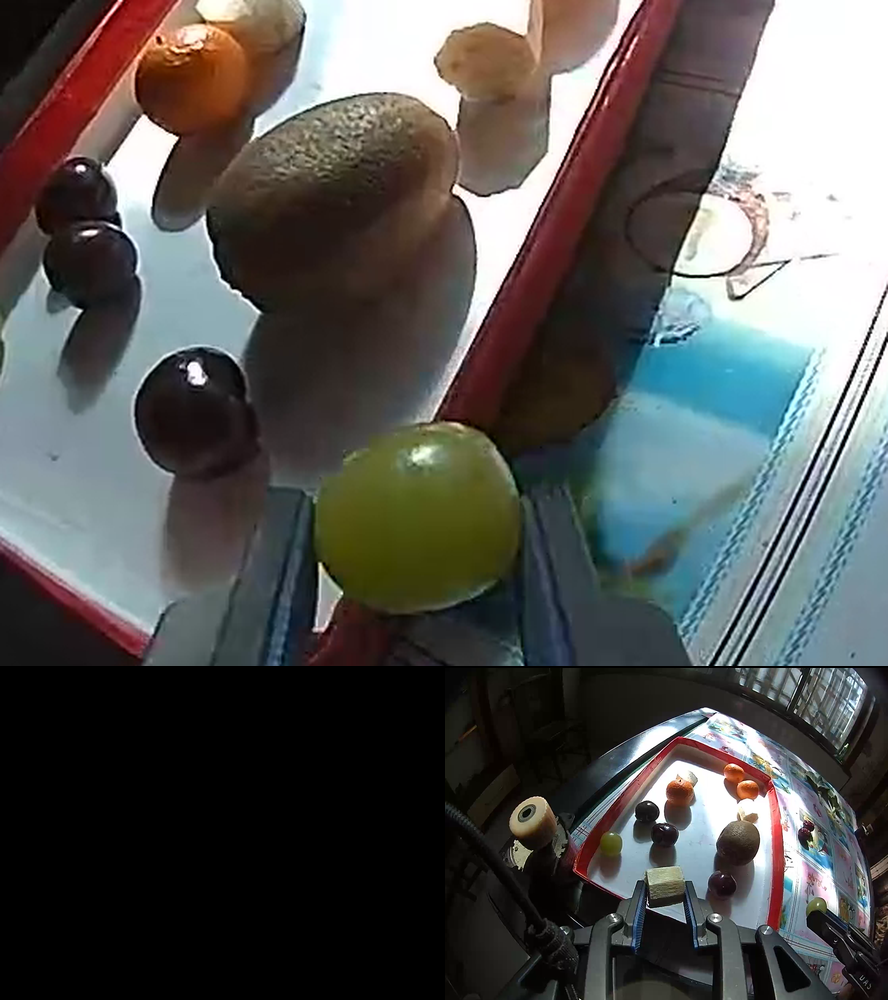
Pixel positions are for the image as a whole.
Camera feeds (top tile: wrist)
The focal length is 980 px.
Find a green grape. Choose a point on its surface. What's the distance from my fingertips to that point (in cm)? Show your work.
Where the fingertips would meet: pixel (416, 545), depth ≈ 12.9 cm
Green grape: pixel (415, 517), depth ≈ 10.9 cm
Forward = object depth - fingertip depth = 10.9 - 12.9 = -2.0 cm
Right of the fingertips ≈ 0.0 cm
Down from the fingertips ≈ -0.9 cm
Distance = sqrt(forward^2 + right^2 + down^2) = sqrt((-2.0)^2 + 0.0^2 + (-0.9)^2) = 2.2 cm
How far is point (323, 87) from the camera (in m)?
0.291
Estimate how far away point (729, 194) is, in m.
0.206
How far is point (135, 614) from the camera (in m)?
0.209
